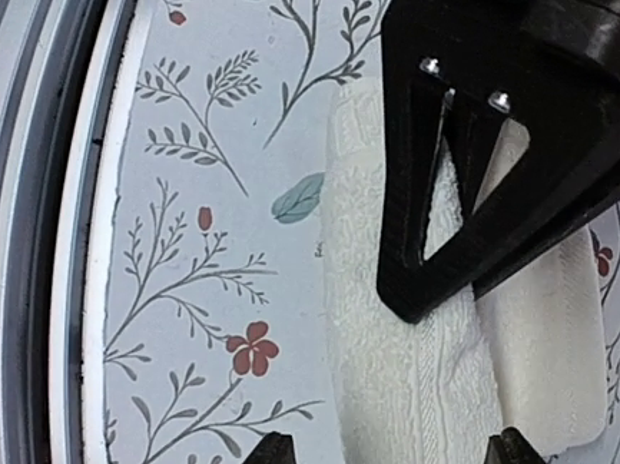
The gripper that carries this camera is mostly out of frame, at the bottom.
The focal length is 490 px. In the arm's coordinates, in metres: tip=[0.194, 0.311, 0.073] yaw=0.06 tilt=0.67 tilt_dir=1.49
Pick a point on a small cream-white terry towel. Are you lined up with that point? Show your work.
Small cream-white terry towel: at (418, 395)
Going straight down, the gripper lands at: (380, 428)
Gap right in the image ≈ 0.011 m
Gap up in the image ≈ 0.008 m
Image right, in the arm's axes = (cos(yaw), sin(yaw)) = (cos(0.06), sin(0.06)) = (0.998, 0.060)
Image up, in the arm's axes = (-sin(yaw), cos(yaw)) = (-0.060, 0.998)
Move = gap right × image right + gap up × image up = 0.011 × (0.998, 0.060) + 0.008 × (-0.060, 0.998) = (0.010, 0.009) m
Target = tip + move = (0.194, 0.311) + (0.010, 0.009) = (0.204, 0.320) m
Length of the move = √(0.010² + 0.009²) = 0.013 m
Lined up (within 0.02 m)? 0.013 < 0.02, so yes
